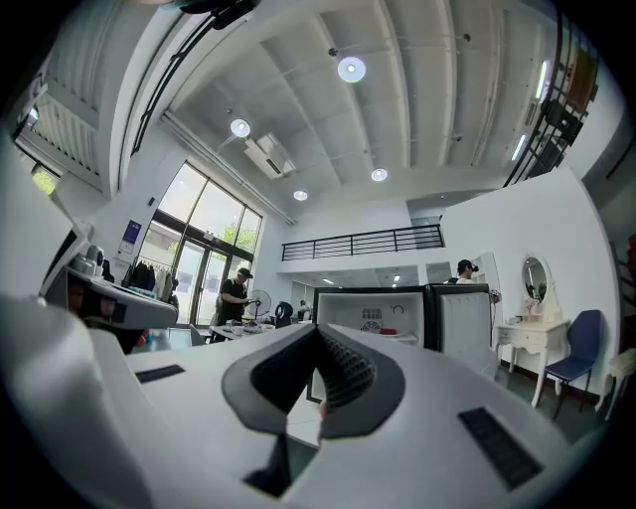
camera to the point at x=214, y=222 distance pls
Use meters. 4.04
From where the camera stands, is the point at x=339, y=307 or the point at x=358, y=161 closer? point at x=339, y=307
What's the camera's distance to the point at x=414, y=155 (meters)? 4.14
